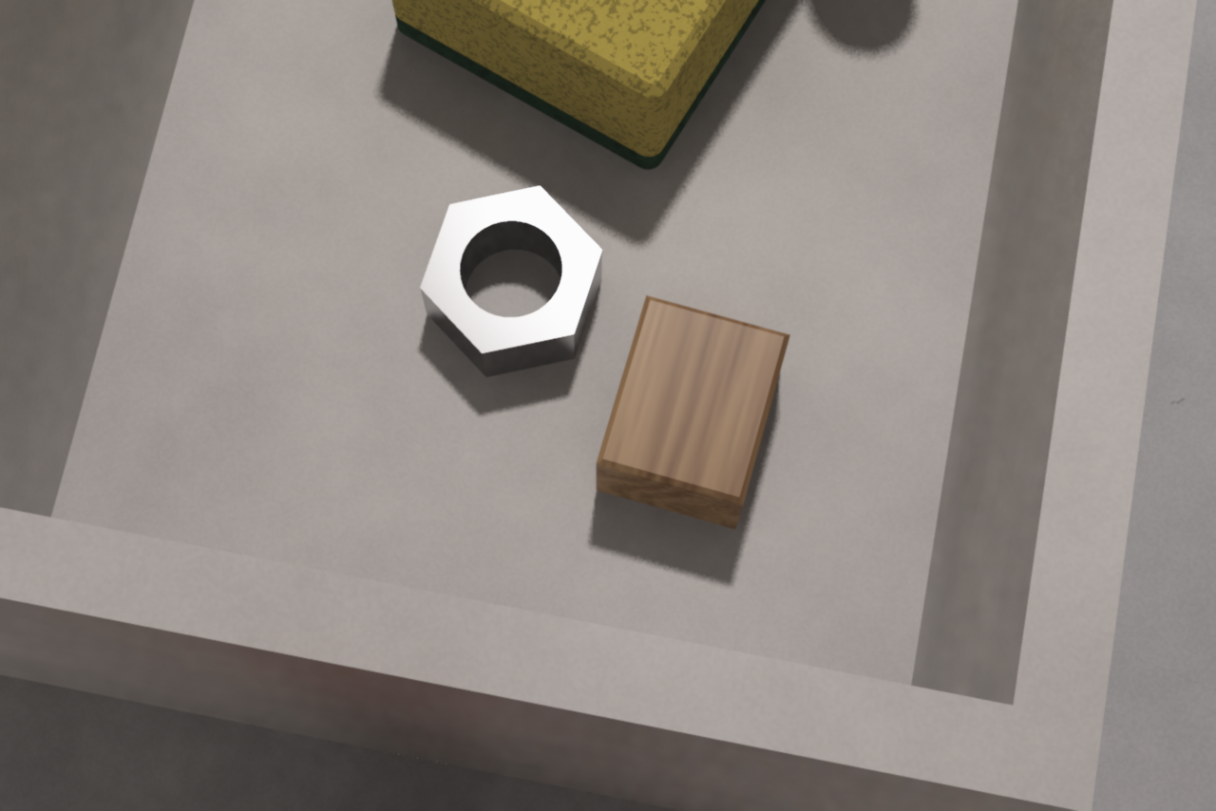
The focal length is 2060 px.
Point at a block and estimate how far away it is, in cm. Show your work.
Position in the image: (690, 412)
Opposite edges: (662, 508), (716, 314)
Apparent size = √((716 - 662)² + (508 - 314)²) = 201 px
True size ≈ 4.0 cm
Distance = focal length × true size / apparent size = 2060 × 4.0 / 201 = 41.0 cm
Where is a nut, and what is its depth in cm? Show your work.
Position in the image: (491, 235)
Opposite edges: (423, 300), (600, 263)
Apparent size = √((600 - 423)² + (300 - 263)²) = 181 px
True size ≈ 3.6 cm
Distance = focal length × true size / apparent size = 2060 × 3.6 / 181 = 41.0 cm
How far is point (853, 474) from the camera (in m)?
0.416
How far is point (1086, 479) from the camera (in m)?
0.296
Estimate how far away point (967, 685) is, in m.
0.332
